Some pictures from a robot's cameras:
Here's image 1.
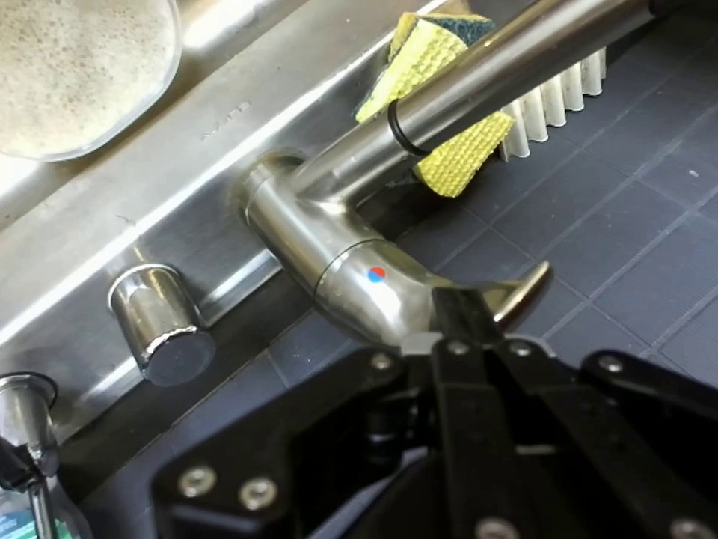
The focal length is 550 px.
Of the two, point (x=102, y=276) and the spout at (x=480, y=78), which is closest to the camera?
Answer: the spout at (x=480, y=78)
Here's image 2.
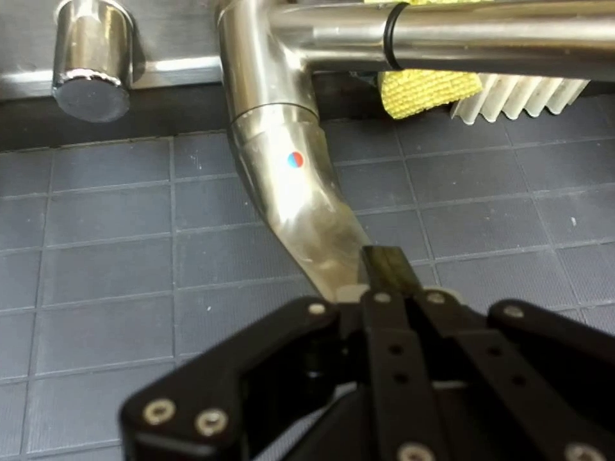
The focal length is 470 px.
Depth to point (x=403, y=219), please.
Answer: ~0.379 meters
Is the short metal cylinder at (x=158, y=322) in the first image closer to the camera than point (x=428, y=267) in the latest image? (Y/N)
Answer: Y
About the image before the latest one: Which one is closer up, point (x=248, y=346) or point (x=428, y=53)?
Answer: point (x=428, y=53)
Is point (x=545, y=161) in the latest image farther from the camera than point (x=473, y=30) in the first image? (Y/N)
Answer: Y
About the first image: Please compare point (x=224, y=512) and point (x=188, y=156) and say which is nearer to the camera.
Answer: point (x=224, y=512)
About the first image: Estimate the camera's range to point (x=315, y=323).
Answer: ~0.440 meters
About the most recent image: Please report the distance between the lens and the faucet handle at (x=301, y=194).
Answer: ~0.231 meters
